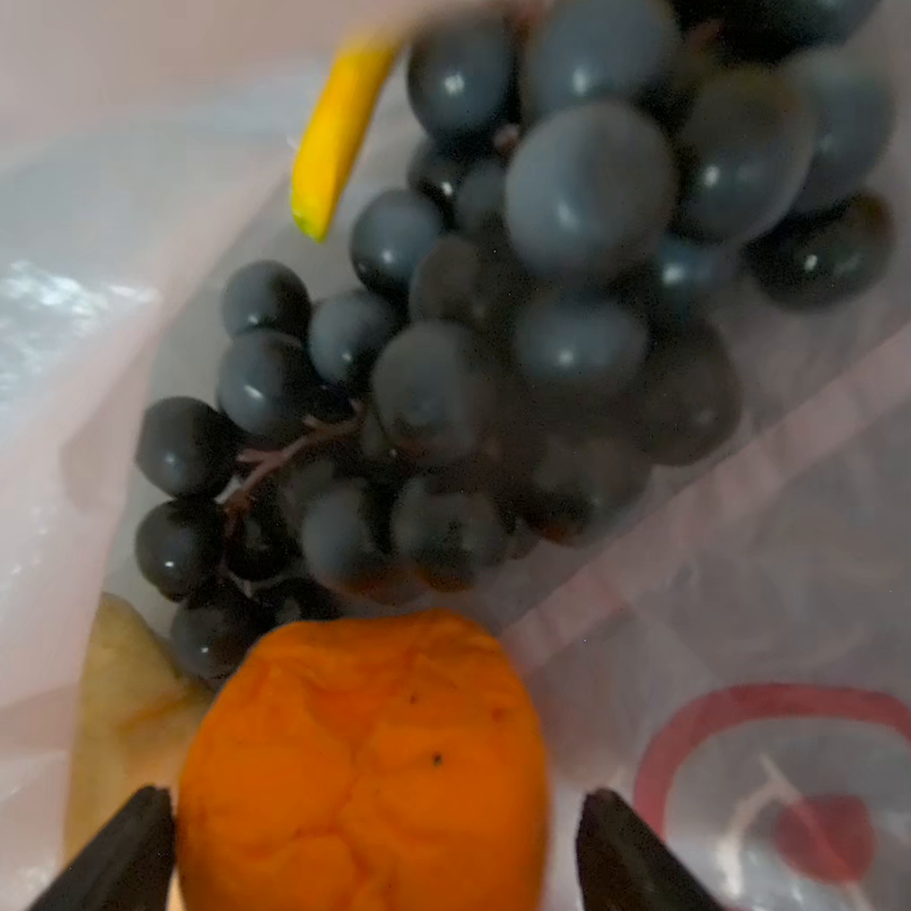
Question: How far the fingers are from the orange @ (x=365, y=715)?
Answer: 16 mm in a straight line.

